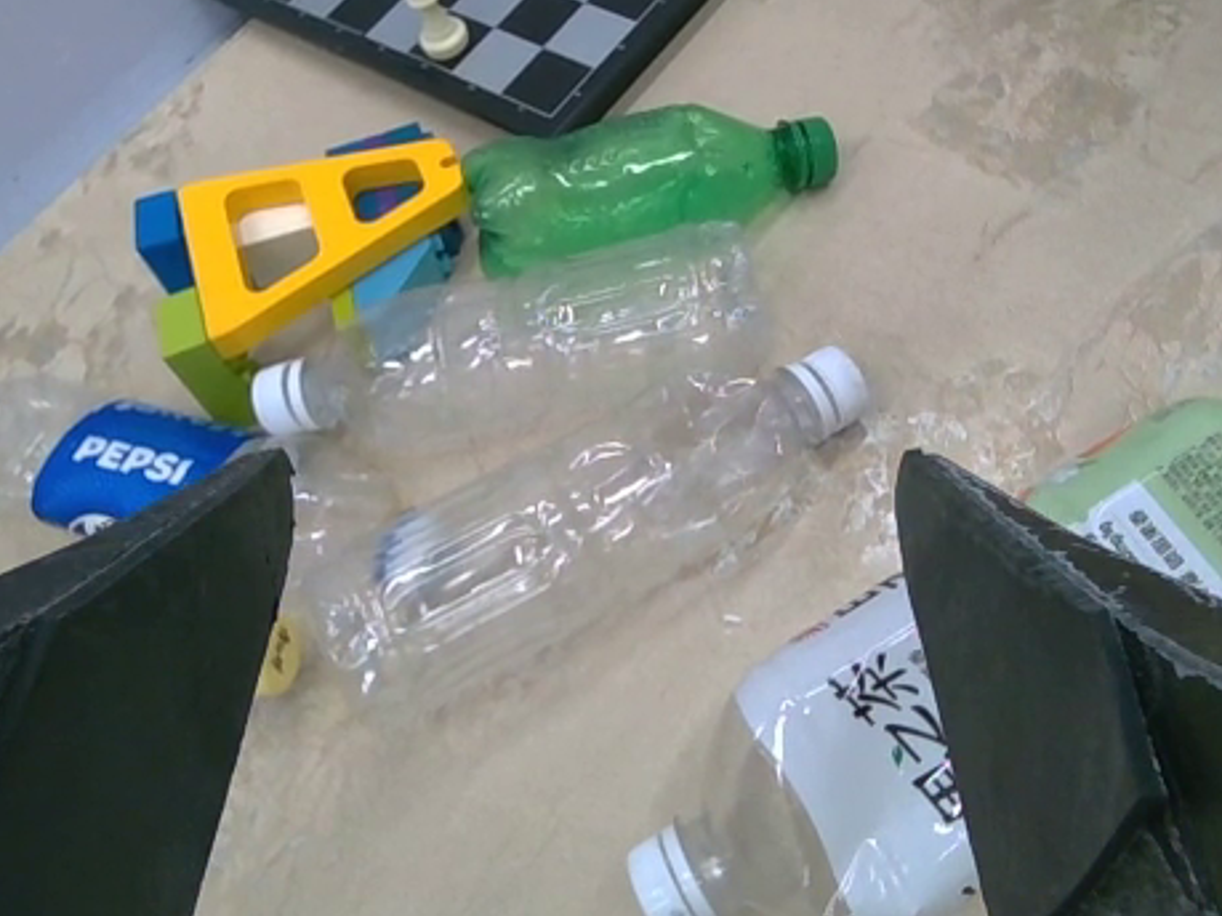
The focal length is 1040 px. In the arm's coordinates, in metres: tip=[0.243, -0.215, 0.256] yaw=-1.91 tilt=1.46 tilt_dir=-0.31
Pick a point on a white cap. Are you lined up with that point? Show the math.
White cap: pixel (664, 882)
Spot straight below the gripper: (763, 742)
Offset right in the picture ≈ -0.034 m
Offset up in the picture ≈ -0.030 m
Picture right, in the arm's axes = (cos(yaw), sin(yaw)) = (cos(-1.91), sin(-1.91)) = (-0.333, -0.943)
Picture up, in the arm's axes = (-sin(yaw), cos(yaw)) = (0.943, -0.333)
Move = offset right × picture right + offset up × picture up = -0.034 × (-0.333, -0.943) + (-0.030) × (0.943, -0.333) = (-0.017, 0.042) m
Goal = tip + move = (0.243, -0.215) + (-0.017, 0.042) = (0.226, -0.173) m
Distance to move = √((-0.017)² + 0.042²) = 0.045 m
Lined up (within 0.02 m)? 0.045 ≥ 0.02, so no
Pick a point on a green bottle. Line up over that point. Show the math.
Green bottle: pixel (645, 171)
Spot straight below the gripper: (763, 742)
Offset right in the picture ≈ -0.036 m
Offset up in the picture ≈ 0.229 m
Picture right, in the arm's axes = (cos(yaw), sin(yaw)) = (cos(-1.91), sin(-1.91)) = (-0.333, -0.943)
Picture up, in the arm's axes = (-sin(yaw), cos(yaw)) = (0.943, -0.333)
Move = offset right × picture right + offset up × picture up = -0.036 × (-0.333, -0.943) + 0.229 × (0.943, -0.333) = (0.228, -0.042) m
Goal = tip + move = (0.243, -0.215) + (0.228, -0.042) = (0.471, -0.257) m
Distance to move = √(0.228² + (-0.042)²) = 0.232 m
Lined up to begin with (within 0.02 m)? 0.232 ≥ 0.02, so no
